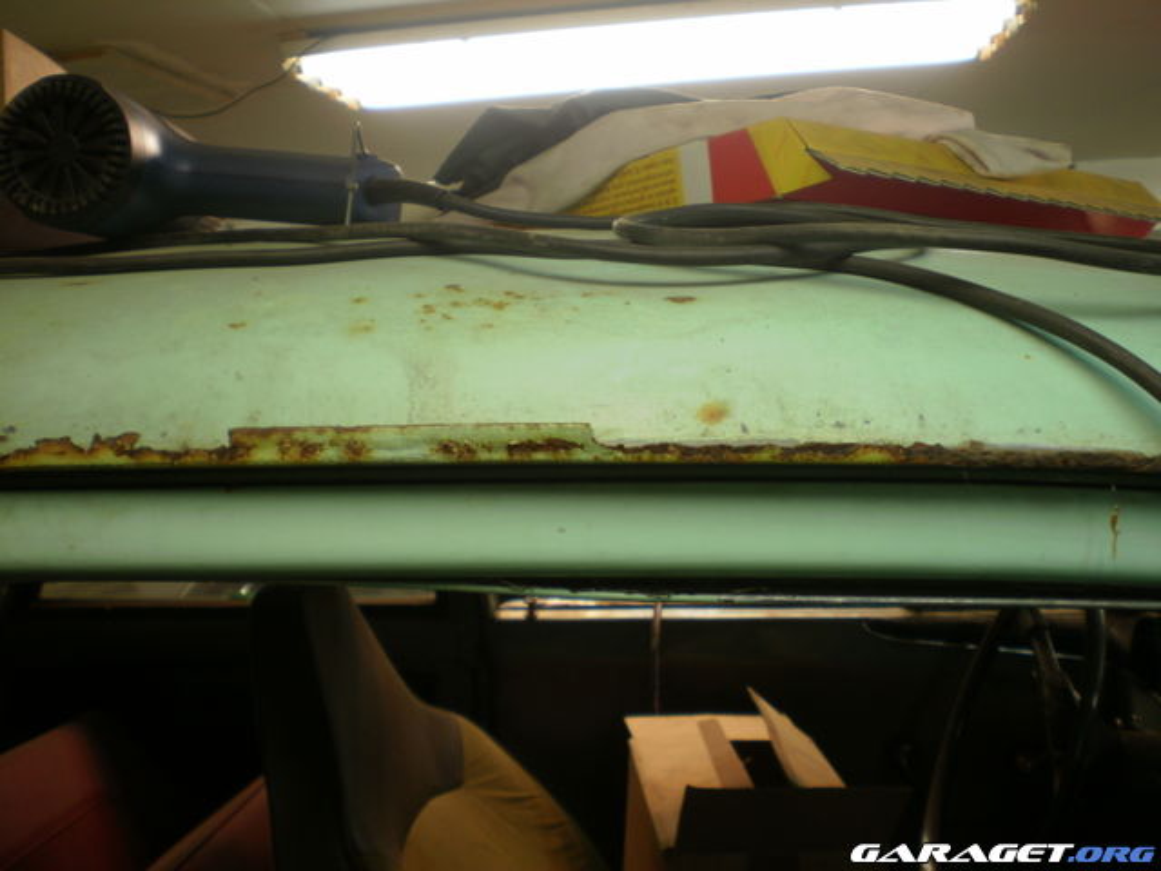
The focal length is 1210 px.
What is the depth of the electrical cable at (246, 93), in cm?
195.0
